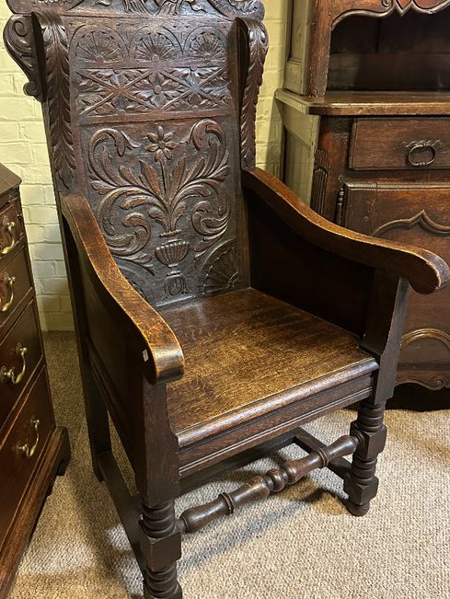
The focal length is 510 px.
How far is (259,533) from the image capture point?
1.36m

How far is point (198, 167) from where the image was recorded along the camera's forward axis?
136 centimetres

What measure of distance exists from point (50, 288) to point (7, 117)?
2.29 ft

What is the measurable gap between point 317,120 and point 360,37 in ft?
1.99

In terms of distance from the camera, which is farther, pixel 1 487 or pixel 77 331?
pixel 77 331

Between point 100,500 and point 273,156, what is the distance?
1.35 meters

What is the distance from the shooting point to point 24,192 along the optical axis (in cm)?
197

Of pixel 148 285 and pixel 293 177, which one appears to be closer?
pixel 148 285

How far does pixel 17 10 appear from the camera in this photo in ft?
3.54

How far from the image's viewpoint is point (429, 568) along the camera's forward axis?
1.28m

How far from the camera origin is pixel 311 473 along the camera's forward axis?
1.56m

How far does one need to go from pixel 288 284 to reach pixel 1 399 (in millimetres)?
768

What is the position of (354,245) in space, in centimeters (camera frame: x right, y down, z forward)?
(29, -12, 115)

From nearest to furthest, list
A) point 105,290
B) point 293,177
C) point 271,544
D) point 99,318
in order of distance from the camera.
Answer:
point 105,290 < point 99,318 < point 271,544 < point 293,177

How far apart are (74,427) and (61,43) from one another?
1.18m

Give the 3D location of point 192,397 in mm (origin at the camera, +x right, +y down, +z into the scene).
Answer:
(-65, 197, 1032)

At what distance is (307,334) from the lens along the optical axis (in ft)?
4.11

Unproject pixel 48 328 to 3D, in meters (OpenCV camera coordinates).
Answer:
(-0.78, 0.13, 2.24)

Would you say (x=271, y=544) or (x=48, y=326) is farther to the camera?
(x=48, y=326)

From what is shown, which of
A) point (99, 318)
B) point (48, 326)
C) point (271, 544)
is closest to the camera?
point (99, 318)

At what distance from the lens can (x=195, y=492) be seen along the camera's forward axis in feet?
4.85

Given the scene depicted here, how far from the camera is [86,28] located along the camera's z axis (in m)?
1.15

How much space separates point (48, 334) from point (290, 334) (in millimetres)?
1358
